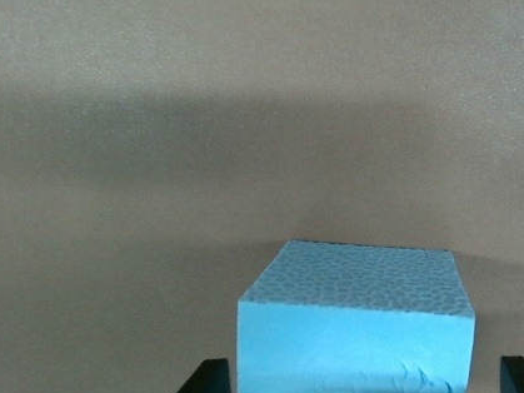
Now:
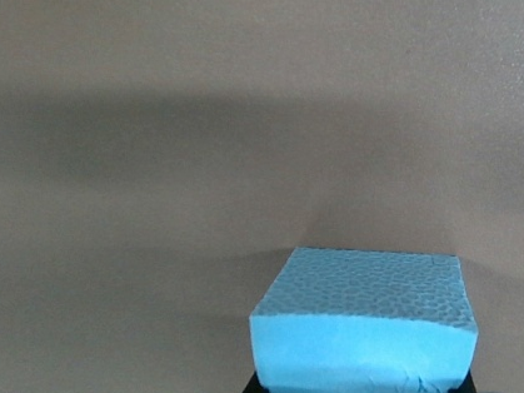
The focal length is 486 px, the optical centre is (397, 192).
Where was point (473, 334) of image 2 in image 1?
moved
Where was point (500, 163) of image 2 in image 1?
[39, 380]
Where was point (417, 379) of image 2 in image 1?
moved
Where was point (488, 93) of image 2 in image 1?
[16, 321]
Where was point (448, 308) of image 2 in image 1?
moved
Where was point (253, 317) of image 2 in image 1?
moved
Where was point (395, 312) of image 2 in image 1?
moved
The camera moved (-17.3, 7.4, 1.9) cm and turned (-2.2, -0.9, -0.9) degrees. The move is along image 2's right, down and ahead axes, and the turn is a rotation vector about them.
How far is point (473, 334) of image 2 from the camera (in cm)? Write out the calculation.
Match in image 1: it moved, so can't triangulate
Estimated depth ≈ 12.0 cm
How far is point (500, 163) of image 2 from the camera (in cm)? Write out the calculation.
Match in image 1: (39, 380)
Lens distortion: small
With the camera's turn undone = (39, 380) rotated by (2.2, 0.9, 0.9) degrees = (53, 351)
Disparity in x = 53 - 500 = -447 px
Pixels from centre = 53 - 397 = -344 px
Depth = (focal length · move right - pixels from centre · move ahead) / disparity = (486 · (-17.3) - (-344) · 1.9) / (-447) = (-8407.8 - (-653.6)) / (-447) = -7754.2 / (-447) = 17.3 cm
